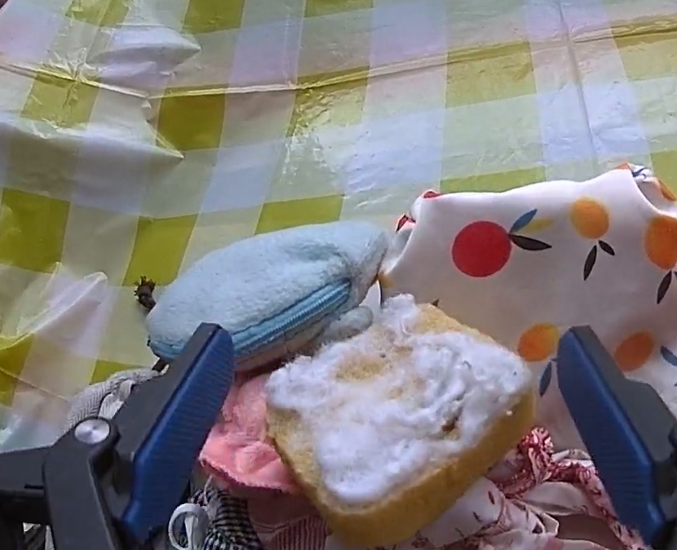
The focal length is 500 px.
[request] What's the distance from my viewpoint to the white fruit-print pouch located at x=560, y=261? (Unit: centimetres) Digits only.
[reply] 14.7
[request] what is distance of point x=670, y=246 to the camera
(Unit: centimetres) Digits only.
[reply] 14.1
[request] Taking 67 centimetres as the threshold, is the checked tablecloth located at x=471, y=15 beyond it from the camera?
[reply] No
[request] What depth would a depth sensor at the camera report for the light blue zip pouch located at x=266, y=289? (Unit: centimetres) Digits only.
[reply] 17.4
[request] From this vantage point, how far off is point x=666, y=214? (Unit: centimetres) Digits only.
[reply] 14.1
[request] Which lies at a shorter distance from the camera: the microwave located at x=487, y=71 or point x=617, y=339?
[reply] Not found
